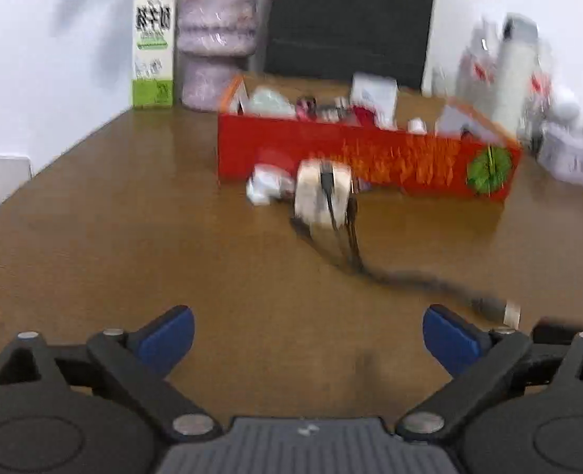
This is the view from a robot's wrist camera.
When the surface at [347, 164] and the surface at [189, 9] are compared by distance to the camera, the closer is the surface at [347, 164].
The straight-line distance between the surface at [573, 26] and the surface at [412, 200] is 0.631 metres.
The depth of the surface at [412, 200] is 0.389 metres.
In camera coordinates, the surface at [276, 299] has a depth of 0.251 metres.
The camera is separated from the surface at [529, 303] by 0.258 metres.
